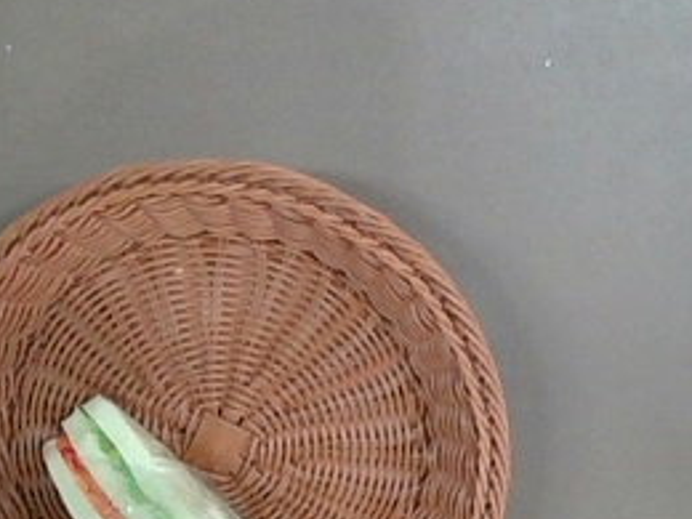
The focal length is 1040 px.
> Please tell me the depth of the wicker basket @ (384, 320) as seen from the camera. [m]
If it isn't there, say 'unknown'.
0.536 meters
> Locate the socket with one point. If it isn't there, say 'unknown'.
unknown
